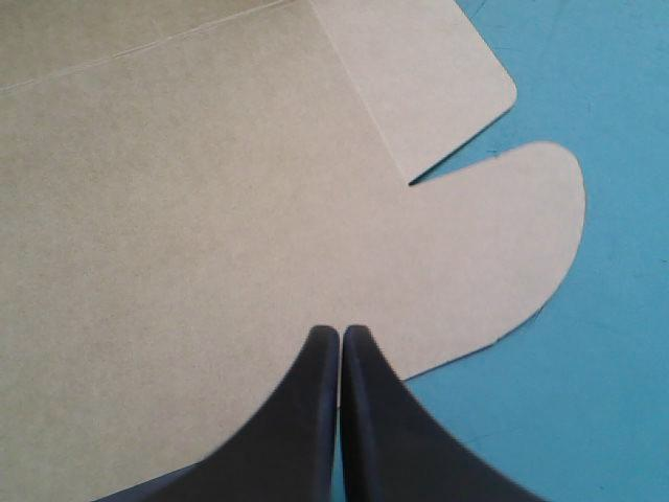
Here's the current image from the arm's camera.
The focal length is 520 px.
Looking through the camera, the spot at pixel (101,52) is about 36 cm away.
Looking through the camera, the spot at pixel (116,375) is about 27 cm away.
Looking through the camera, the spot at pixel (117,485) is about 24 cm away.
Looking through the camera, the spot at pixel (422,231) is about 29 cm away.
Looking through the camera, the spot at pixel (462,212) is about 30 cm away.
